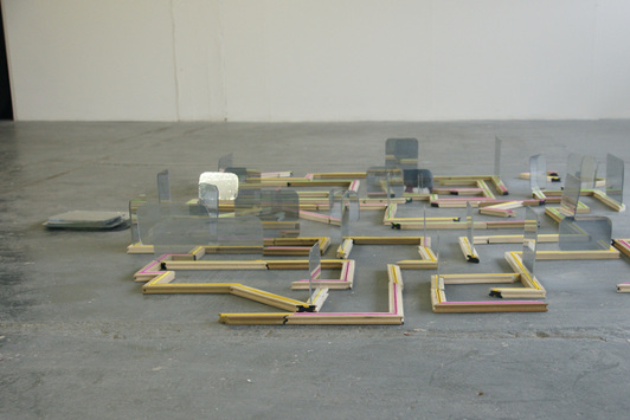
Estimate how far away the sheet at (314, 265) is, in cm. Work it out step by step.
Endpoints: (312, 246), (311, 295)
True size ~ 28.5 cm
Size in pixels = sqrt((312 - 311)**2 + (295 - 246)**2) = 49 px
Focal length ~ 920 px
Depth = focal length * true size / size in pixels = 920 * 28.5 / 49 = 535.1 cm
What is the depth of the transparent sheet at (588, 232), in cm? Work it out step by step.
Endpoints: (558, 232), (612, 232)
True size ~ 38.1 cm
Size in pixels = 612 - 558 = 54 px
Depth = focal length * true size / size in pixels = 920 * 38.1 / 54 = 649.1 cm
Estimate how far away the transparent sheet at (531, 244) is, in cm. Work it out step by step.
Endpoints: (532, 208), (527, 271)
True size ~ 40.7 cm
Size in pixels = sqrt((532 - 527)**2 + (271 - 208)**2) = 63 px
Depth = focal length * true size / size in pixels = 920 * 40.7 / 63 = 594.3 cm
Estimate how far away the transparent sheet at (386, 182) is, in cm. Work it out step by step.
Endpoints: (365, 182), (403, 182)
True size ~ 37.2 cm
Size in pixels = 403 - 365 = 38 px
Depth = focal length * true size / size in pixels = 920 * 37.2 / 38 = 900.6 cm
